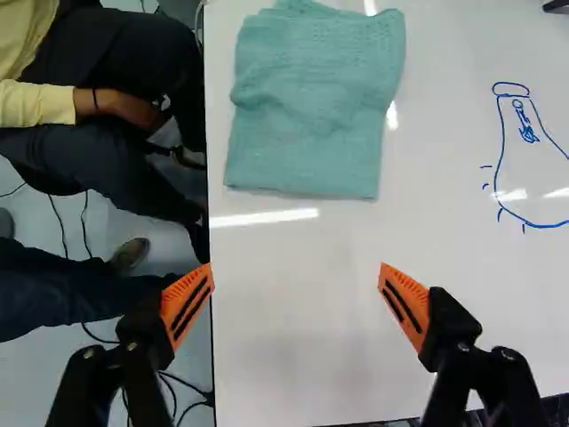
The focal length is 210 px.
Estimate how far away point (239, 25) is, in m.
0.27
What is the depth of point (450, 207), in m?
0.21
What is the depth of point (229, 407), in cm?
18.7
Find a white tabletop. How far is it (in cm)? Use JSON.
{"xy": [293, 357], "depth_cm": 19.3}
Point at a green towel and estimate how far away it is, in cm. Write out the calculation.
Location: (311, 107)
Edge pixels: (231, 90), (389, 106)
Size in pixels = √((389 - 231)² + (106 - 90)²) = 159 px
Physical size ≈ 16.8 cm
Depth = focal length · physical size / size in pixels = 210 · 16.8 / 159 = 22.2 cm
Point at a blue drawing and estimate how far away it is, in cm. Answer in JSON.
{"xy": [526, 133], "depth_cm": 22.3}
